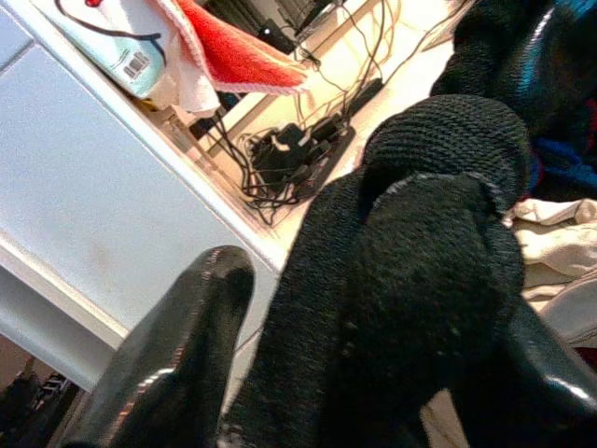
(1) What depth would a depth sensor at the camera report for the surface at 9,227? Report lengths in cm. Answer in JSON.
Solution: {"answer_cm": 27}
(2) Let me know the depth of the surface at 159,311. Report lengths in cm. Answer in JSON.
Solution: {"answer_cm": 7}
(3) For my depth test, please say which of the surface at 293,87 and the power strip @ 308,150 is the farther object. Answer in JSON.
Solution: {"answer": "power strip @ 308,150"}
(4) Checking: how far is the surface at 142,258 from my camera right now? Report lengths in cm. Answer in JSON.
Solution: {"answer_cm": 30}
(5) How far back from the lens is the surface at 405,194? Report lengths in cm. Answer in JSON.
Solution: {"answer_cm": 6}
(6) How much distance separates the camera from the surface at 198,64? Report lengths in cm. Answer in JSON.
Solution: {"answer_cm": 39}
